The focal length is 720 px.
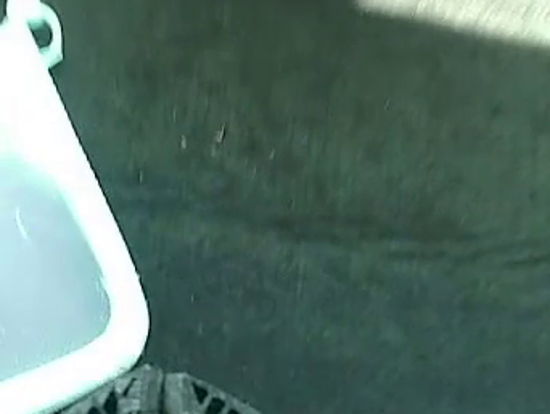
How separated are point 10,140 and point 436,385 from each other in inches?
6.86

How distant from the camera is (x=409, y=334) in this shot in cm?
25.6

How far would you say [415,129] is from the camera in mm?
281

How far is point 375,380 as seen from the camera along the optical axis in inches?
9.83

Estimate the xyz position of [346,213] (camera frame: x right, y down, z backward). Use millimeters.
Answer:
(26, 2, -267)

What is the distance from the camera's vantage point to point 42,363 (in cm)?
23.6

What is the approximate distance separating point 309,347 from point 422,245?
0.056 meters

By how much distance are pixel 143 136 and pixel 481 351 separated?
14.4cm

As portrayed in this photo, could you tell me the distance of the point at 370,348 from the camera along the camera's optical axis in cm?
25.3

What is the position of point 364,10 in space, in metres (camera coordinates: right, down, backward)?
(0.035, -0.077, -0.298)

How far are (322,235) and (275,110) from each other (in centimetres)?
5.2

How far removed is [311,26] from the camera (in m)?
0.293

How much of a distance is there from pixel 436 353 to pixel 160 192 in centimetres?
11.3

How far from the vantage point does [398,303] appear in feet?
0.849

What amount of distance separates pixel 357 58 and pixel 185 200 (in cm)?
8.9

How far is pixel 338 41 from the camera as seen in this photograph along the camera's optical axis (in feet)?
0.959

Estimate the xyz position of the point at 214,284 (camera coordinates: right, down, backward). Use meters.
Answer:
(-0.021, 0.027, -0.253)

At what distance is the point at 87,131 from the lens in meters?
0.266
